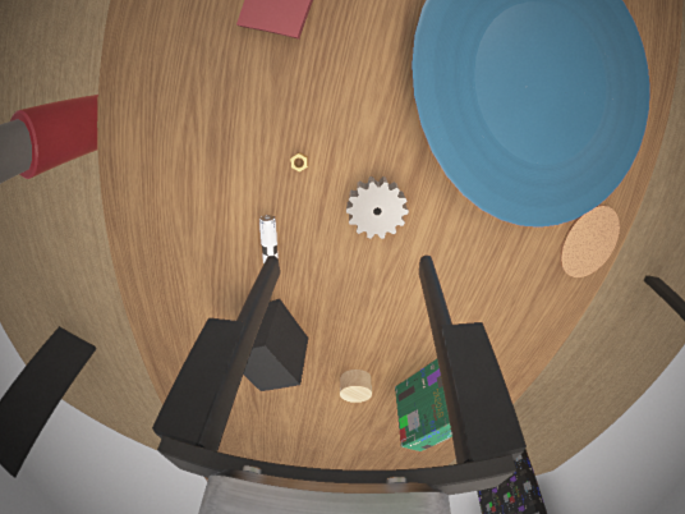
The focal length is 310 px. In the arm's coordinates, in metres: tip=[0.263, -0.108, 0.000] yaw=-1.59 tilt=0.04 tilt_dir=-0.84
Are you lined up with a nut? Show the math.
Nut: pixel (297, 166)
Spot straight below the gripper: (351, 201)
Gap right in the picture: about -0.044 m
Gap up in the picture: about 0.027 m
Picture right, in the arm's axes = (cos(yaw), sin(yaw)) = (cos(-1.59), sin(-1.59)) = (-0.019, -1.000)
Picture up, in the arm's axes = (-sin(yaw), cos(yaw)) = (1.000, -0.019)
Move = gap right * picture right + gap up * picture up = -0.044 * (-0.019, -1.000) + 0.027 * (1.000, -0.019) = (0.028, 0.043) m
New position = tip + move = (0.263, -0.108) + (0.028, 0.043) = (0.291, -0.065) m
Length of the move = sqrt(0.028^2 + 0.043^2) = 0.051 m
Lined up (within 0.02 m)? 0.051 >= 0.02, so no
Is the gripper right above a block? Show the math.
Block: pixel (277, 350)
Spot straight below the gripper: (351, 201)
Gap right in the picture: about -0.071 m
Gap up in the picture: about -0.126 m
Picture right, in the arm's axes = (cos(yaw), sin(yaw)) = (cos(-1.59), sin(-1.59)) = (-0.019, -1.000)
Picture up, in the arm's axes = (-sin(yaw), cos(yaw)) = (1.000, -0.019)
Move = gap right * picture right + gap up * picture up = -0.071 * (-0.019, -1.000) + (-0.126) * (1.000, -0.019) = (-0.125, 0.073) m
New position = tip + move = (0.263, -0.108) + (-0.125, 0.073) = (0.138, -0.035) m
Length of the move = sqrt((-0.125)^2 + 0.073^2) = 0.145 m
Lined up (within 0.02 m)? 0.145 >= 0.02, so no
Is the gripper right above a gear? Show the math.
Gear: pixel (372, 200)
Spot straight below the gripper: (351, 201)
Gap right in the picture: about 0.017 m
Gap up in the picture: about 0.001 m
Picture right, in the arm's axes = (cos(yaw), sin(yaw)) = (cos(-1.59), sin(-1.59)) = (-0.019, -1.000)
Picture up, in the arm's axes = (-sin(yaw), cos(yaw)) = (1.000, -0.019)
Move = gap right * picture right + gap up * picture up = 0.017 * (-0.019, -1.000) + 0.001 * (1.000, -0.019) = (0.001, -0.017) m
New position = tip + move = (0.263, -0.108) + (0.001, -0.017) = (0.264, -0.125) m
Length of the move = sqrt(0.001^2 + (-0.017)^2) = 0.017 m
Lined up (within 0.02 m)? 0.017 < 0.02, so yes
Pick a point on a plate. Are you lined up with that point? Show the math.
Plate: pixel (531, 82)
Spot straight below the gripper: (351, 201)
Gap right in the picture: about 0.152 m
Gap up in the picture: about 0.101 m
Picture right, in the arm's axes = (cos(yaw), sin(yaw)) = (cos(-1.59), sin(-1.59)) = (-0.019, -1.000)
Picture up, in the arm's axes = (-sin(yaw), cos(yaw)) = (1.000, -0.019)
Move = gap right * picture right + gap up * picture up = 0.152 * (-0.019, -1.000) + 0.101 * (1.000, -0.019) = (0.098, -0.154) m
New position = tip + move = (0.263, -0.108) + (0.098, -0.154) = (0.361, -0.262) m
Length of the move = sqrt(0.098^2 + (-0.154)^2) = 0.183 m
Lined up (within 0.02 m)? 0.183 >= 0.02, so no
